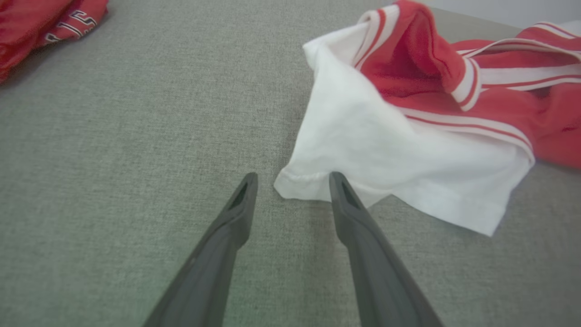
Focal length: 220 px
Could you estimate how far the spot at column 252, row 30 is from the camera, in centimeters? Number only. 18.8
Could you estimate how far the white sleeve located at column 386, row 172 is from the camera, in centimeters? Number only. 11.1
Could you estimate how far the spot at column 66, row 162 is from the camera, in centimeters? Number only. 11.5
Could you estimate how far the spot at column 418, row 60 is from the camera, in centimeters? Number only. 11.8
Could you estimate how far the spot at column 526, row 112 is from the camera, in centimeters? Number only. 13.4
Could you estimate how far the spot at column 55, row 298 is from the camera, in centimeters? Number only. 9.0
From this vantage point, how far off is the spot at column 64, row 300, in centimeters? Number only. 9.0
